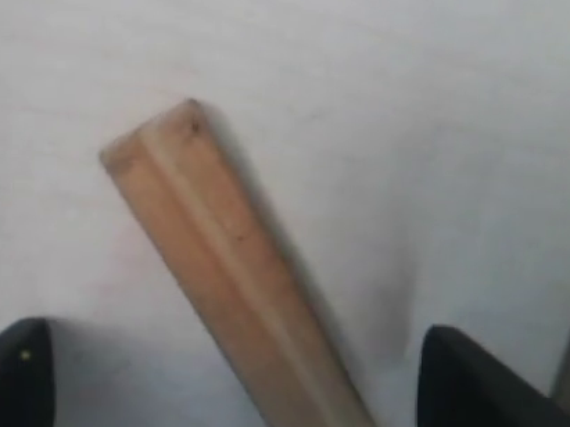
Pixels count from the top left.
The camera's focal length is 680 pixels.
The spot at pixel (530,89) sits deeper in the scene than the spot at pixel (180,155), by 2.0 cm.
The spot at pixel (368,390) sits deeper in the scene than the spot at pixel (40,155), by 3.3 cm.
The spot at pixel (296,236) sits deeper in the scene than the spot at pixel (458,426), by 2.6 cm.
